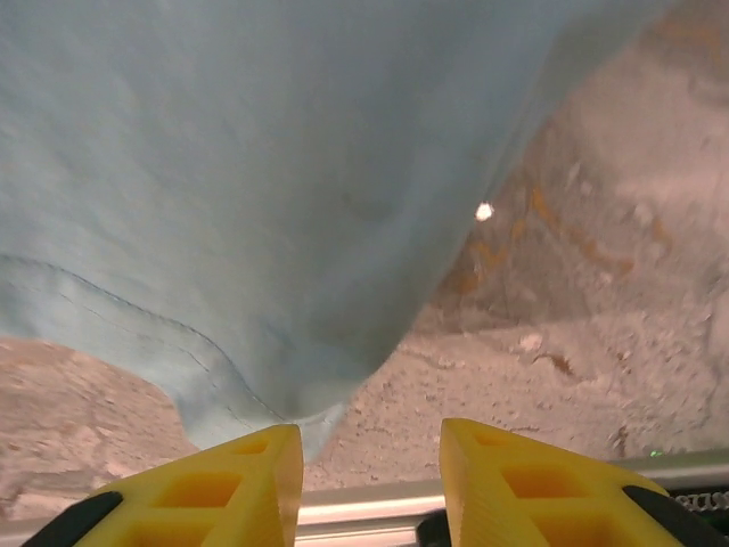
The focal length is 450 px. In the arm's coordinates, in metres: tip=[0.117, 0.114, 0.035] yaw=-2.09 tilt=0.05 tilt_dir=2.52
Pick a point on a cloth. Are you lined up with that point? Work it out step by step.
Cloth: pixel (244, 182)
Where the gripper would land: (370, 359)
Error right in the image ≈ -0.026 m
Error up in the image ≈ 0.049 m
Image right, in the arm's axes = (cos(yaw), sin(yaw)) = (cos(-2.09), sin(-2.09)) = (-0.496, -0.868)
Image up, in the arm's axes = (-sin(yaw), cos(yaw)) = (0.868, -0.496)
Move = error right · image right + error up · image up = -0.026 · (-0.496, -0.868) + 0.049 · (0.868, -0.496) = (0.055, -0.002) m
Target = tip + move = (0.117, 0.114) + (0.055, -0.002) = (0.172, 0.112) m
Length of the move = √(0.055² + (-0.002)²) = 0.055 m
Lined up (within 0.02 m)? 0.055 ≥ 0.02, so no
